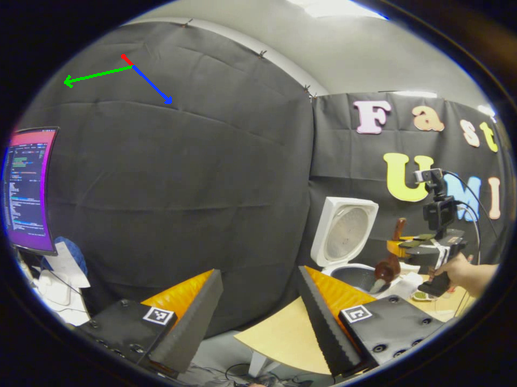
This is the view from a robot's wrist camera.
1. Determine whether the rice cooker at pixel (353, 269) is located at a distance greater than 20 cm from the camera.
Yes.
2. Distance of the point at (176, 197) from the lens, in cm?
55.0
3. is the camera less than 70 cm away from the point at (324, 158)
No.
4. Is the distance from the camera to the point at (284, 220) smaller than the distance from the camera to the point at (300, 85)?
Yes.
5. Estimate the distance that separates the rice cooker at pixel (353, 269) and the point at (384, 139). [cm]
93.4
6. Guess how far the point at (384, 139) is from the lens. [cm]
84.9
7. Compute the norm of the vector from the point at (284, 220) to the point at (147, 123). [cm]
88.1
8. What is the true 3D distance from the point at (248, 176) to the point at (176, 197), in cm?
36.1
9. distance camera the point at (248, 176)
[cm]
80.3
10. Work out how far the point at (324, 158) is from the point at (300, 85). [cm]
75.8
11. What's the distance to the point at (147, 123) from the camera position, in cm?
43.7
